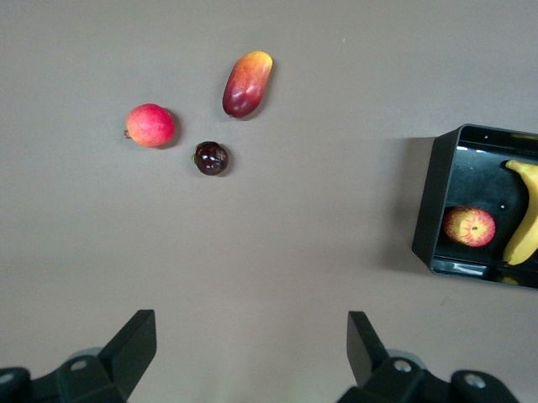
What does the dark round fruit measure across?
(A) 13.6 cm
(B) 6.2 cm
(C) 2.9 cm
Answer:
(B) 6.2 cm
Can you tell how far the box is from the camera?
(A) 59.6 cm
(B) 40.3 cm
Answer:
(A) 59.6 cm
